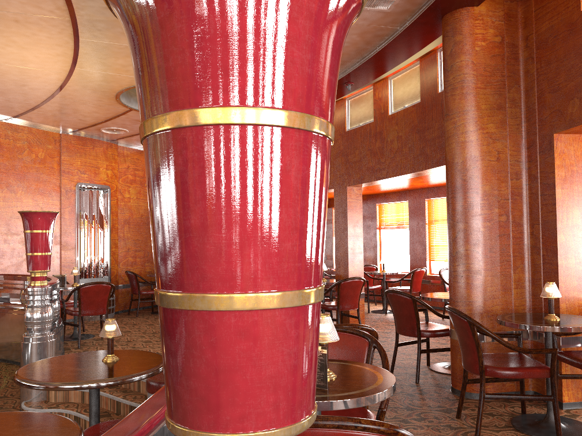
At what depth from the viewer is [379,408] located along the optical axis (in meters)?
2.09

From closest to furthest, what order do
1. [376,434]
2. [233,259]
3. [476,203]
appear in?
1. [233,259]
2. [376,434]
3. [476,203]

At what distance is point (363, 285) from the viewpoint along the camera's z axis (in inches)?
263

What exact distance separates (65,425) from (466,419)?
8.90 ft

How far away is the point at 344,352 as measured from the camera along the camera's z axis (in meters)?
2.63

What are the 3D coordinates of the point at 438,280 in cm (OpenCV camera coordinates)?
(271, 114, 936)

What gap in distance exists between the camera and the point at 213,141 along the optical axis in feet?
2.05

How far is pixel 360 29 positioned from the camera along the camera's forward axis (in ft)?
15.4

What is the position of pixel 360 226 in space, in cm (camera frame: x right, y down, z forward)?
(100, 12, 736)

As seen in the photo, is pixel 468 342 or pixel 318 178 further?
pixel 468 342

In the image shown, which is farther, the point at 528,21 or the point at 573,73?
the point at 528,21

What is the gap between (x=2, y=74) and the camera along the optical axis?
5.74 meters

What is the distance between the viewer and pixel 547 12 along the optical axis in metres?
3.93

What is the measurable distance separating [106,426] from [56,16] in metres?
3.45

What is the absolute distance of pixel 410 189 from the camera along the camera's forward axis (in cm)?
984

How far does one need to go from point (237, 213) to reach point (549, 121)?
3926mm

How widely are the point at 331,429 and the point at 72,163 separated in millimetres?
8425

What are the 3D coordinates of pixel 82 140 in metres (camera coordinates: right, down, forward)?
(-3.59, -1.33, 8.82)

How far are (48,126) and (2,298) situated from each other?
2.79m

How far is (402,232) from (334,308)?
4130 millimetres

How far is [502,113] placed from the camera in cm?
417

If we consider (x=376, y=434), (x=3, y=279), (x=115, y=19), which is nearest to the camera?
(x=376, y=434)

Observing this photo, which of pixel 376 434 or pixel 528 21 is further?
pixel 528 21
